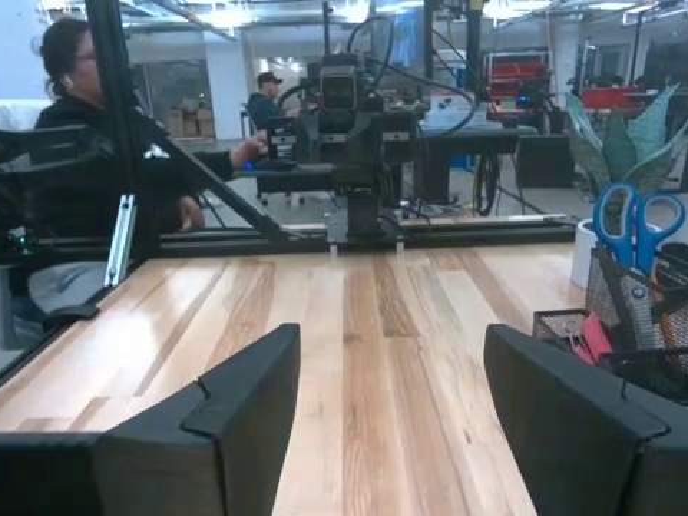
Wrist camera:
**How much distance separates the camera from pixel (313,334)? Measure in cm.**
About 48.3 cm

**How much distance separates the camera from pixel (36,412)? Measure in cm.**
About 38.2 cm

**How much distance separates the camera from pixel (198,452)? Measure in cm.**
About 5.4 cm

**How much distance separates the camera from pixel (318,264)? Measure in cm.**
About 69.1 cm

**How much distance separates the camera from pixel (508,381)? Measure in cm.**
About 9.4 cm

